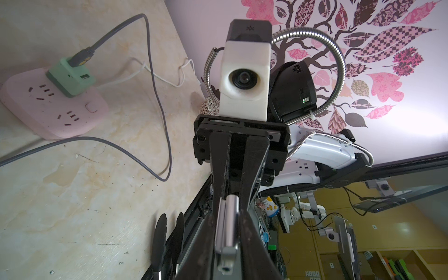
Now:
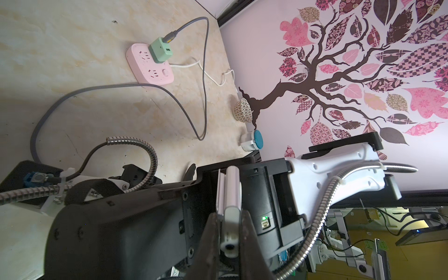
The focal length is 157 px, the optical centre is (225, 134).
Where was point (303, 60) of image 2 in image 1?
[271, 44]
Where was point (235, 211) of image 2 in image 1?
moved
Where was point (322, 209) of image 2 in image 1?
moved
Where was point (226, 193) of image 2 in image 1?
moved
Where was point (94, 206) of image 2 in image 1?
moved
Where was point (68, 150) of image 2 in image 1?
out of view
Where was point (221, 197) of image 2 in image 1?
moved
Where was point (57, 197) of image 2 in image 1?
out of view
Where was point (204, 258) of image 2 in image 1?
on the gripper
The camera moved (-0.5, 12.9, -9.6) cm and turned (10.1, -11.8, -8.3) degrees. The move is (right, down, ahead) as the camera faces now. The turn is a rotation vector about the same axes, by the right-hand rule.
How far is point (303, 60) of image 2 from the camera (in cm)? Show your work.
Match in image 1: (271, 44)
Lens distortion: small, but non-square pixels can throw off triangulation
Depth ≈ 73.4 cm
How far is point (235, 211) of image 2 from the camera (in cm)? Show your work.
Match in image 1: it moved, so can't triangulate
Depth ≈ 8.3 cm
